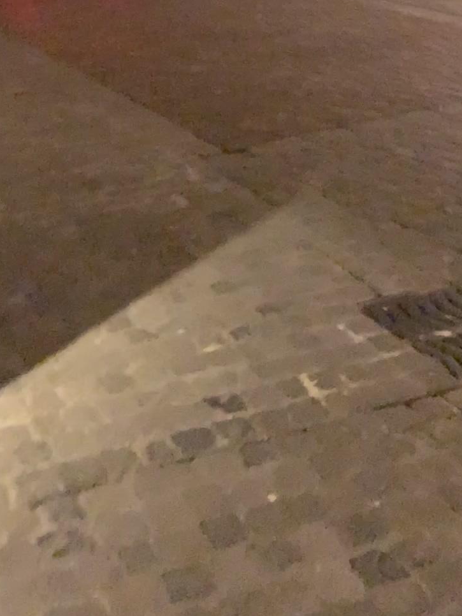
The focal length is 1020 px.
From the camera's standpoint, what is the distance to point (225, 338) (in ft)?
9.39

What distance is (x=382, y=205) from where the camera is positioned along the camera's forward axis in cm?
377

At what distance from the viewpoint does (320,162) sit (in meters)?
4.20

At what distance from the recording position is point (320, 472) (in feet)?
7.52

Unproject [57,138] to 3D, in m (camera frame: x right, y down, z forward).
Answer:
(-0.78, -0.76, 4.53)

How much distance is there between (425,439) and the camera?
242 cm

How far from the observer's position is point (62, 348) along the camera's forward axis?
2.79 meters

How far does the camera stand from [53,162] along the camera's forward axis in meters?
4.24

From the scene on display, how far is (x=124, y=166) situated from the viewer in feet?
13.8

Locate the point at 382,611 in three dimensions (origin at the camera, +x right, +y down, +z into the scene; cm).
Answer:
(27, 54, 191)

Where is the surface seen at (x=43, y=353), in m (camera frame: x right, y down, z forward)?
(-0.50, 0.12, 2.77)

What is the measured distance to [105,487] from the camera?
223cm
